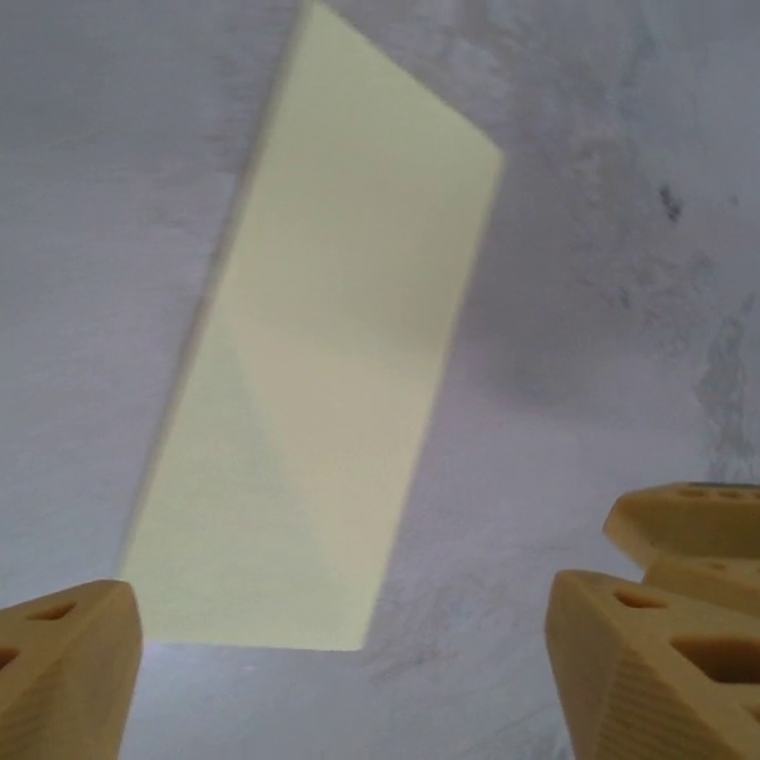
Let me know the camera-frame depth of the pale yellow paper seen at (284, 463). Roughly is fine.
about 0.20 metres

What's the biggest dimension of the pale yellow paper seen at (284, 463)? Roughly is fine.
about 0.20 metres

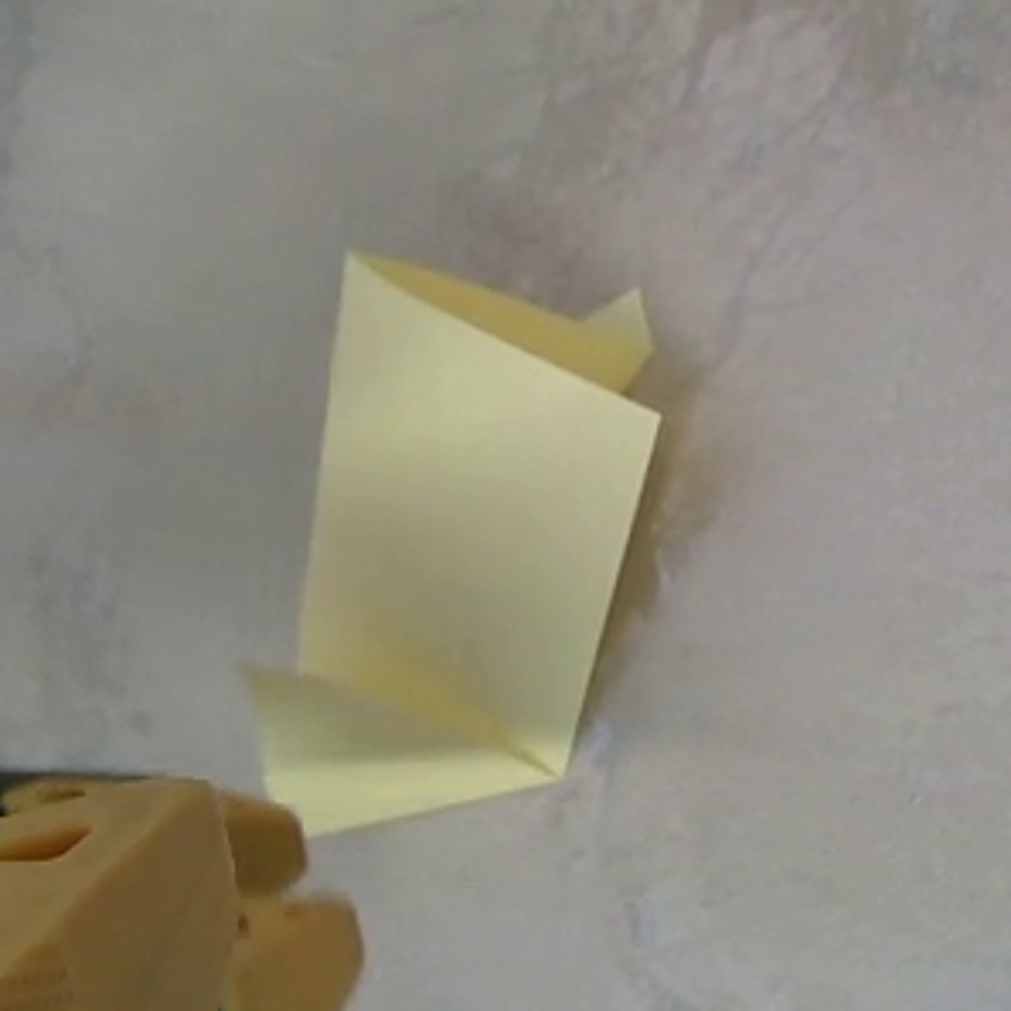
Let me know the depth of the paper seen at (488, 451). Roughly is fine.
about 0.32 metres

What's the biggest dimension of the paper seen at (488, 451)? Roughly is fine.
about 0.14 metres

